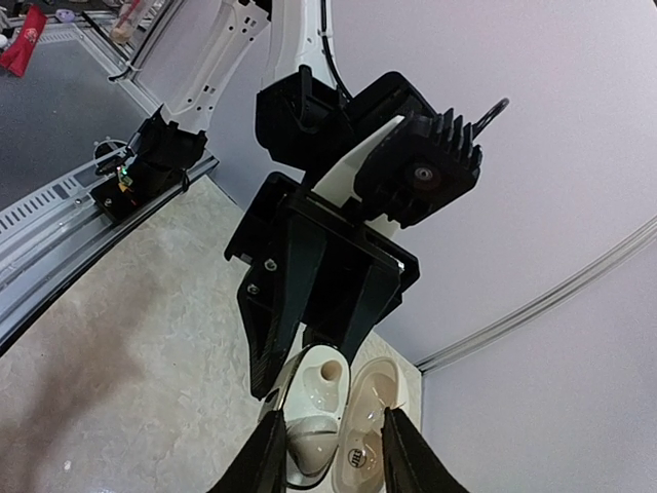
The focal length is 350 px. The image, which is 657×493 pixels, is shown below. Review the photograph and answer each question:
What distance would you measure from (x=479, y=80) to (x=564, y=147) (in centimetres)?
21.4

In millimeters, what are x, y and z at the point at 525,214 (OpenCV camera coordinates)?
(399, -63, 640)

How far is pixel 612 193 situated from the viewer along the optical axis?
571 millimetres

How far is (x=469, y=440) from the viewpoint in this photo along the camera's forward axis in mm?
616

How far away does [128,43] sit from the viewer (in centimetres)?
68.6

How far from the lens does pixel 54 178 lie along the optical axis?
392mm

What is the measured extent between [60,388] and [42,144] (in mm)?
364

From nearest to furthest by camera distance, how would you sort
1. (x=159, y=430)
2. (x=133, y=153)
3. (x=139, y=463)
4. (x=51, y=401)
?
1. (x=51, y=401)
2. (x=139, y=463)
3. (x=159, y=430)
4. (x=133, y=153)

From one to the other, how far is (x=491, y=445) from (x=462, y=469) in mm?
76

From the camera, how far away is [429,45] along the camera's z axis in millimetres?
522

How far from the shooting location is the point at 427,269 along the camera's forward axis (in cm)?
74.8

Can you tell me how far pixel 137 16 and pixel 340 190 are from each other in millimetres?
851

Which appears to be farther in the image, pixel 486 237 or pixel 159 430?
pixel 486 237

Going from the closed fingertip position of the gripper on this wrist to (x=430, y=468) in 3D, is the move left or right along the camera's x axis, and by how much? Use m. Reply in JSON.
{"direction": "right", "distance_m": 0.020}

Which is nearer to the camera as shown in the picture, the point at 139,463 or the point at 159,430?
the point at 139,463

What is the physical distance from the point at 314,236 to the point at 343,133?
0.122 m

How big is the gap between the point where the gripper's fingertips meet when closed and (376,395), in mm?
21

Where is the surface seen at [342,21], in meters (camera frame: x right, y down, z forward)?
(0.022, -0.391, 0.527)

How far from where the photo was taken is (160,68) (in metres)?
0.623

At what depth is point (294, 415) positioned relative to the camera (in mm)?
97

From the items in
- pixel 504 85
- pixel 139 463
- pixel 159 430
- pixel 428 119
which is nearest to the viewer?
pixel 428 119

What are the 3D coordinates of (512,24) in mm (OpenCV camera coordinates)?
(317, -383, 467)

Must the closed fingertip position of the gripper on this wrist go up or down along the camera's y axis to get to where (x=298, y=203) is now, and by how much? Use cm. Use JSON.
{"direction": "up", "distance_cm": 7.3}

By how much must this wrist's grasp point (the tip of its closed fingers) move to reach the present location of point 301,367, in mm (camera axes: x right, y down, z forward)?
(-11, -12, 19)

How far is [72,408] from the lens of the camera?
0.897 ft

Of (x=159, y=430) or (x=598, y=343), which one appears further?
(x=598, y=343)

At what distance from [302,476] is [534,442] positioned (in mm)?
635
